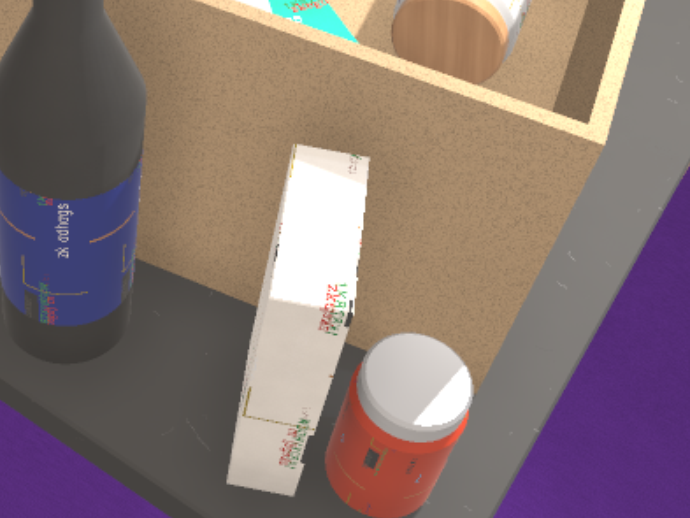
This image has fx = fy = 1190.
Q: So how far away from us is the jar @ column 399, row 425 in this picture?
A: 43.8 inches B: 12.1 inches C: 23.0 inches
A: C
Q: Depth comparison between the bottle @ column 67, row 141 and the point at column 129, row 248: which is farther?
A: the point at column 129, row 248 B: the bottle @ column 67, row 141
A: A
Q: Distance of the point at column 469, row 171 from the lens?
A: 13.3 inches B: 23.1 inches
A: B
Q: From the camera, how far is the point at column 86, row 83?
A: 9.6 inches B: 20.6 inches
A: B
